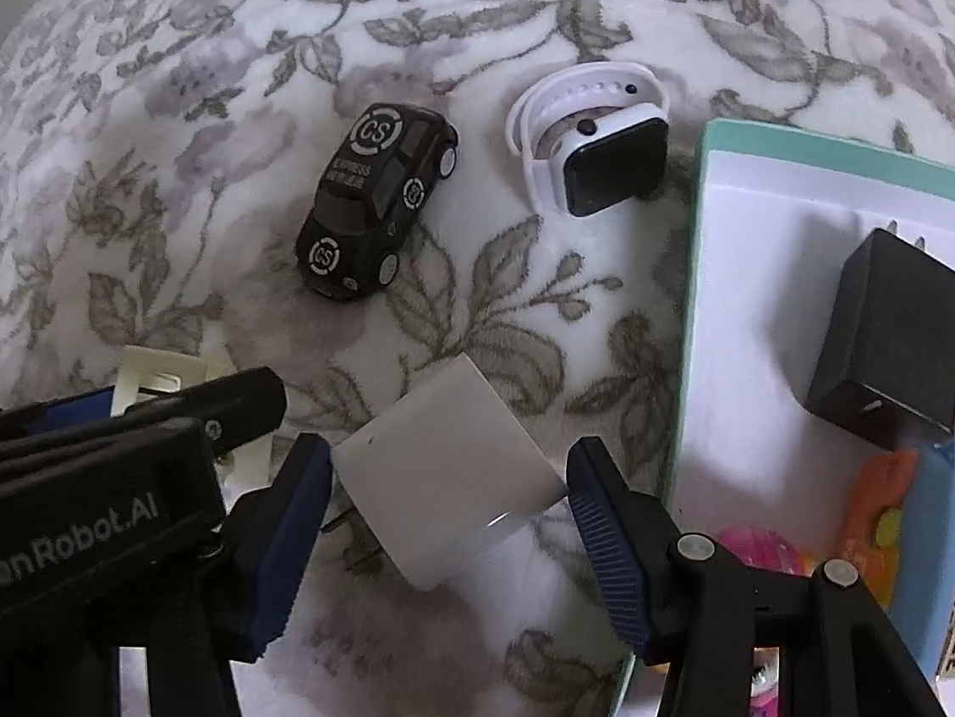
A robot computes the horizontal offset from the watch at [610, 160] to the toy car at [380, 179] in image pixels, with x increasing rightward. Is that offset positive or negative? negative
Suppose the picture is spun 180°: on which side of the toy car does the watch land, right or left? left
